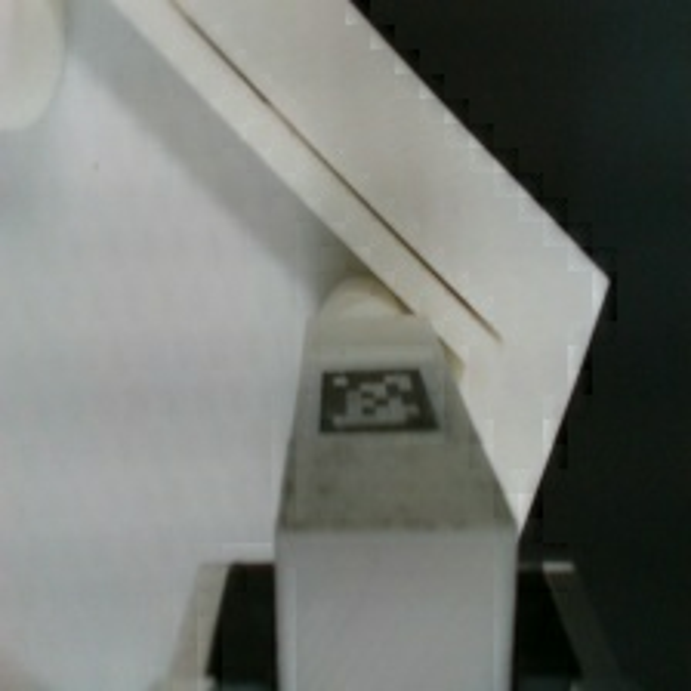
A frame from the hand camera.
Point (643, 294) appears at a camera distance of 6.0 in.
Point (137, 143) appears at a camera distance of 5.5 in.
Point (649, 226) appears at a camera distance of 5.9 in.
